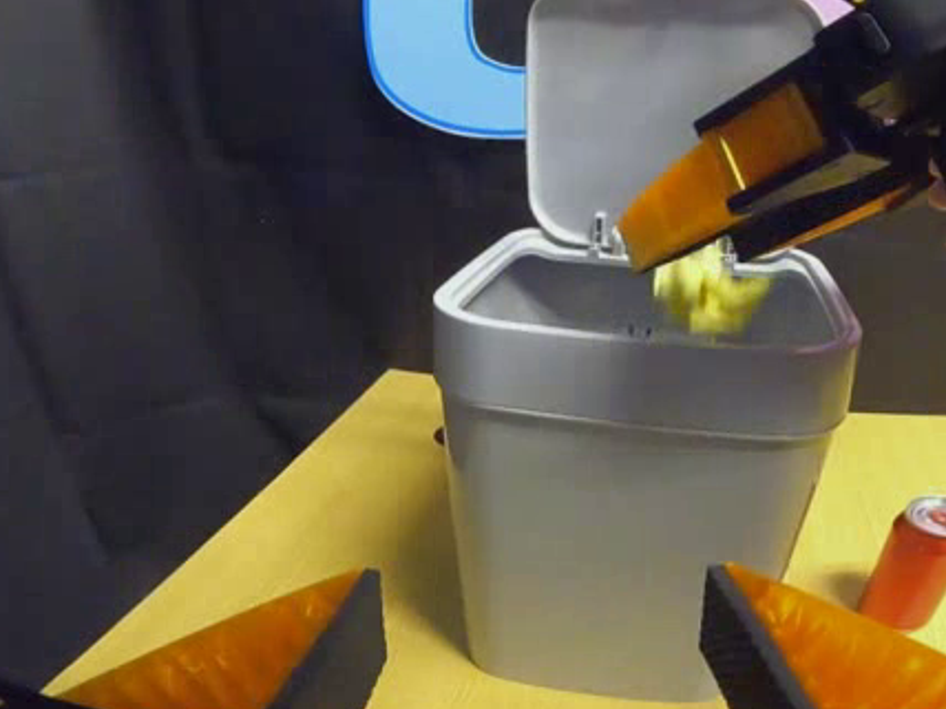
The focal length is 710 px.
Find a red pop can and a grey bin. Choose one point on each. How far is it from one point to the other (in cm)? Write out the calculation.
Red pop can: at (927, 544), depth ≈ 40.4 cm
Grey bin: at (633, 429), depth ≈ 31.4 cm
Gap in the image plane ≈ 25.6 cm
Depth gap = 40.4 - 31.4 = 9.0 cm
Straight-line distance = sqrt(gap in the image plane^2 + depth gap^2) = sqrt(25.6^2 + 9.0^2) = 27.1 cm
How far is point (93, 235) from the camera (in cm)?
71.5
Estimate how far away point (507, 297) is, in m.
0.47
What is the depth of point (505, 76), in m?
0.66
